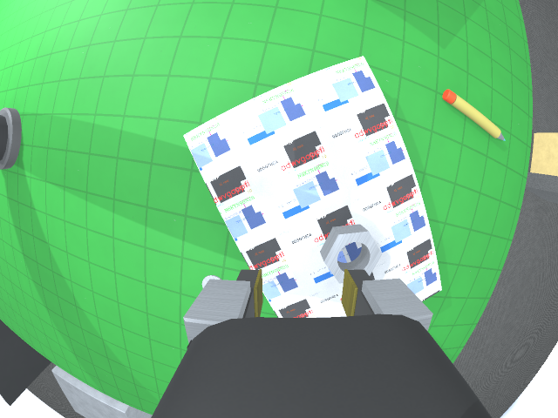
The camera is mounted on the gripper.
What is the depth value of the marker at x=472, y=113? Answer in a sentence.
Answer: The marker at x=472, y=113 sits about 17 centimeters away.
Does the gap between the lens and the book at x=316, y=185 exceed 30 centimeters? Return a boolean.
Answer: false
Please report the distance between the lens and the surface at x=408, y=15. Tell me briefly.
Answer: Looks like 17 centimeters.
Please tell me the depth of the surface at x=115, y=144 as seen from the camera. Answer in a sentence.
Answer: The camera is 20 centimeters from the surface at x=115, y=144.
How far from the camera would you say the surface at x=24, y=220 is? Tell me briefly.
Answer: Maybe 21 centimeters.
